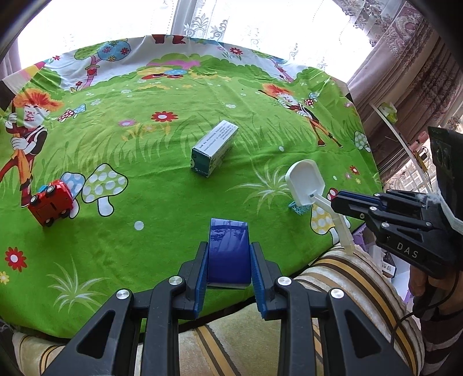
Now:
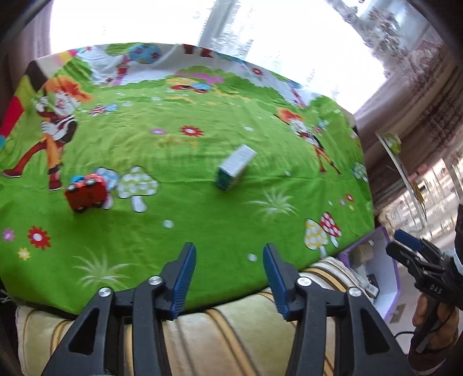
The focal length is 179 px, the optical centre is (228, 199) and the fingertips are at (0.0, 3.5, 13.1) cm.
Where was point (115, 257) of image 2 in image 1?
[86, 272]
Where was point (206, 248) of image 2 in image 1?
[189, 250]
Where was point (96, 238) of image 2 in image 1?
[65, 253]
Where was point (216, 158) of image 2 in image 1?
[194, 141]
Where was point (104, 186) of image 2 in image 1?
[67, 192]
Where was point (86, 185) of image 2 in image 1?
[46, 194]
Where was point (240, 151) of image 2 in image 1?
[220, 128]
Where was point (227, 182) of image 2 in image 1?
[206, 166]
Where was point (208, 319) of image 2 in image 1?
[194, 336]
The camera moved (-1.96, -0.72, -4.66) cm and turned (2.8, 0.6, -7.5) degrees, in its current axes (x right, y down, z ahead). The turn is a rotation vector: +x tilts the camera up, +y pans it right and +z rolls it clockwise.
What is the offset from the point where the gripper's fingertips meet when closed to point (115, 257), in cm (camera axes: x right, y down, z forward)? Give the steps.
Match in image 1: (86, 272)
Lens distortion: too large to triangulate
Estimated depth ≈ 16.0 cm
Right of the camera ≈ -12.3 cm
Down from the camera ≈ 6.3 cm
From the fingertips = (right, down, depth) - fingertips = (-12.3, 6.3, 16.0) - (0.0, 3.5, 13.1) = (-12.3, 2.8, 2.9) cm
If I closed now, would that point be between the fingertips? no
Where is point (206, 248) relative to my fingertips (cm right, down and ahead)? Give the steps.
Match in image 1: (189, 250)
Lens distortion: small
With the camera's turn undone = (189, 250) rotated by (-2.8, -0.6, 7.5) degrees = (179, 254)
Disparity in x = 179 - 206 = -27 px
Pixels from centre = 179 - 228 = -49 px
Depth = (focal length * move right - pixels from centre * move ahead) / disparity = (179 * (-1.96) - (-49) * (-4.66)) / (-27) = (-350.84 - 228.34) / (-27) = -579.18 / (-27) = 21.5 cm
Right of the camera ≈ -2.7 cm
Down from the camera ≈ 6.0 cm
From the fingertips = (right, down, depth) - fingertips = (-2.7, 6.0, 21.5) - (0.0, 3.5, 13.1) = (-2.7, 2.5, 8.4) cm
If I closed now, would that point be between the fingertips? no
